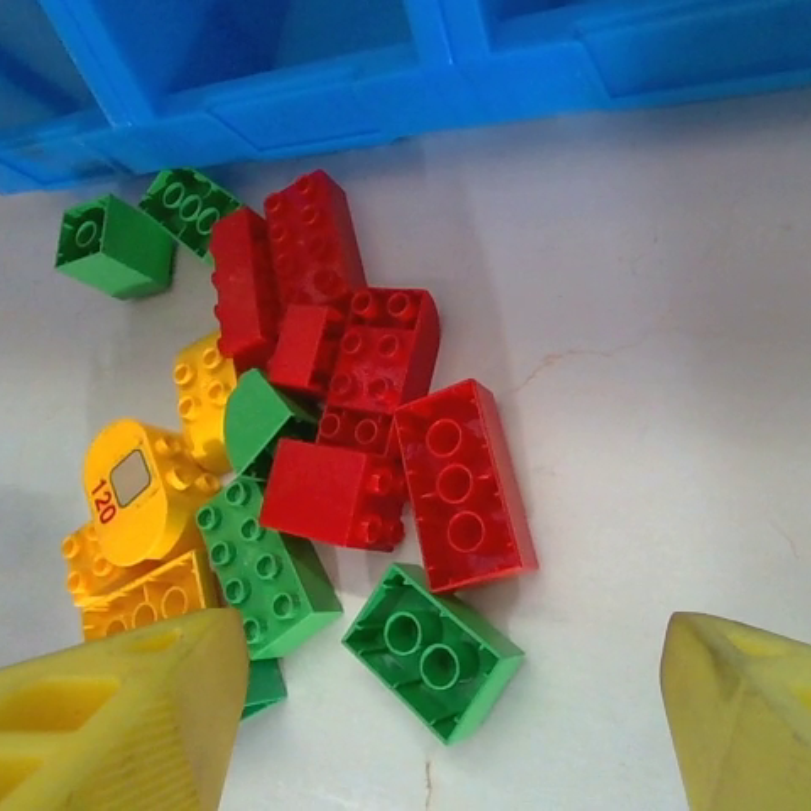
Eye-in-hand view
How far should the jaws open to grab the green lego at <424, 642>? (in mm) Tell me briefly. -> That'd be about 34 millimeters.
Give the depth of the green lego at <424, 642> relative to the camera. (in mm) Tell me briefly. -> Maybe 207 millimeters.
How much length does the green lego at <424, 642> have? (in mm) Tell me briefly. -> 51 millimeters.
What's the z-distance of the green brick at <271, 573> from the camera? (in mm) Tell me briefly. -> Around 234 millimeters.
